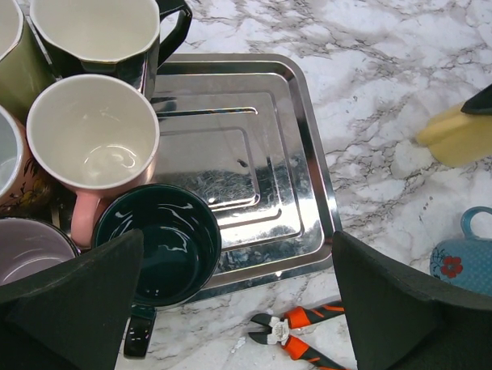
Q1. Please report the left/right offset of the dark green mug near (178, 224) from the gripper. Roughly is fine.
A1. 6 cm to the left.

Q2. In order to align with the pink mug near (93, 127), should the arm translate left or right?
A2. Left.

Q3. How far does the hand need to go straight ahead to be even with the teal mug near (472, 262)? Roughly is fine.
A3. 9 cm.

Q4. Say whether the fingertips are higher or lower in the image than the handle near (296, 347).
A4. Higher.

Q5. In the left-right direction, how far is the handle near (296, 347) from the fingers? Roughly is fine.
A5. 5 cm to the right.

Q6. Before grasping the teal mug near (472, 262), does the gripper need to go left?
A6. Nope.

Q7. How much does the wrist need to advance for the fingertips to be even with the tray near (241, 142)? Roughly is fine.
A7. 19 cm.

